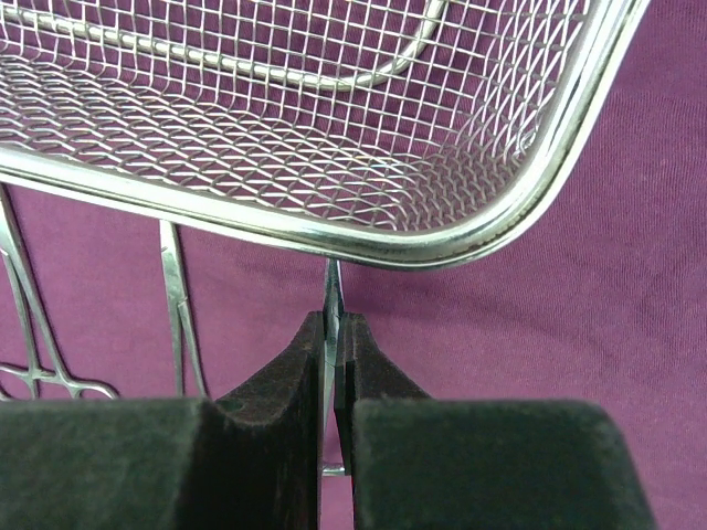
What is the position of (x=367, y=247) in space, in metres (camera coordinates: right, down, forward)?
(0.002, -0.003, 0.077)

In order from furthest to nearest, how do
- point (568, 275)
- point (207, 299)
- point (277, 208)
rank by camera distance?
point (207, 299) > point (568, 275) > point (277, 208)

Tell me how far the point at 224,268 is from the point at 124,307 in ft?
0.17

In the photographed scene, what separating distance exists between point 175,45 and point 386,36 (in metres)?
0.06

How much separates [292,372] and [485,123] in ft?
0.25

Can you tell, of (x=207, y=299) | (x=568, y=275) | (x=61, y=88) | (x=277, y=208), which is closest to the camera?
(x=277, y=208)

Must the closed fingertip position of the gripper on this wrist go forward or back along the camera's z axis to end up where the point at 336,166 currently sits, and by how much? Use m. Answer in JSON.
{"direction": "back", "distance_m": 0.038}

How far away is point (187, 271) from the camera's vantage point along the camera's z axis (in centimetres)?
16.8

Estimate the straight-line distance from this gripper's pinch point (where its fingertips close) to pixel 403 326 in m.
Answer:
0.03

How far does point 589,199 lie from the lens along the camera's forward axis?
137 millimetres

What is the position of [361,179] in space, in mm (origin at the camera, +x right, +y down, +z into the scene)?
(1, -21, 105)

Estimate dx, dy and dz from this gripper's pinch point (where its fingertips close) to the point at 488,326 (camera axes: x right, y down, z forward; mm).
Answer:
(57, 4, 15)

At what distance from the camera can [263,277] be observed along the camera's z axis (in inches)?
6.51

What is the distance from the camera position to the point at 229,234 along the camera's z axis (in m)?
0.08

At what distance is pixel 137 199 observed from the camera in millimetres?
78

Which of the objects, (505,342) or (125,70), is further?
(505,342)

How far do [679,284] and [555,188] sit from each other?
0.11 meters

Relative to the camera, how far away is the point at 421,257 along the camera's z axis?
0.08 m

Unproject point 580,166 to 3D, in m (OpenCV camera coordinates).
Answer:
(0.069, -0.031, 0.132)

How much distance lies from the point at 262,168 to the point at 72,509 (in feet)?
0.27

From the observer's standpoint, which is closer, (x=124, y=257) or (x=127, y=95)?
(x=127, y=95)

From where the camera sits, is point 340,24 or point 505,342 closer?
point 340,24

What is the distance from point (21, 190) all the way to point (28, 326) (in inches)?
2.60

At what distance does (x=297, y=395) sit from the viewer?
79 millimetres

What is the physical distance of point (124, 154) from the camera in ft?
0.30

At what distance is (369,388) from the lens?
8.3cm

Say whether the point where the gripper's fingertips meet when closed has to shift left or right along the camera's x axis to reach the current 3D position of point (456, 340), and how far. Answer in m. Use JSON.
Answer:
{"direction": "right", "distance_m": 0.046}
